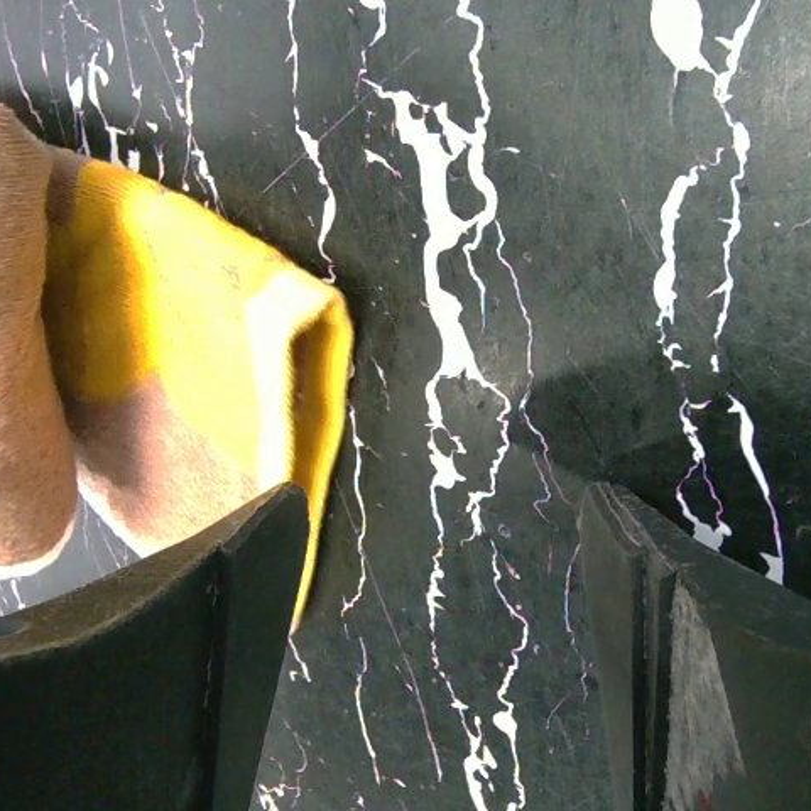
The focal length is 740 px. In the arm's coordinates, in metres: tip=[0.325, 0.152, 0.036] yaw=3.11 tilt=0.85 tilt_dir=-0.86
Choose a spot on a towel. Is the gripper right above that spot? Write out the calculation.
Towel: at (146, 345)
Spot straight below the gripper: (504, 466)
Offset right in the image ≈ -0.113 m
Offset up in the image ≈ 0.017 m
Image right, in the arm's axes = (cos(yaw), sin(yaw)) = (cos(3.11), sin(3.11)) = (-1.000, 0.032)
Image up, in the arm's axes = (-sin(yaw), cos(yaw)) = (-0.032, -1.000)
Move = offset right × image right + offset up × image up = -0.113 × (-1.000, 0.032) + 0.017 × (-0.032, -1.000) = (0.112, -0.021) m
Target = tip + move = (0.325, 0.152) + (0.112, -0.021) = (0.437, 0.131) m
Length of the move = √(0.112² + (-0.021)²) = 0.114 m
Lined up (within 0.02 m)? 0.114 ≥ 0.02, so no
